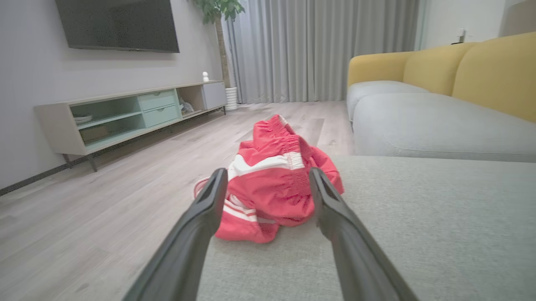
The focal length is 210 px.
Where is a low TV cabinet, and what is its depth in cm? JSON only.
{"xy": [126, 113], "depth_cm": 177.0}
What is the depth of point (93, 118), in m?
1.651
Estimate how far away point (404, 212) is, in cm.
26.7
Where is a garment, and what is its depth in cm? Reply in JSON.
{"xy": [271, 184], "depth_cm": 24.2}
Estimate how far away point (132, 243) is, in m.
0.795
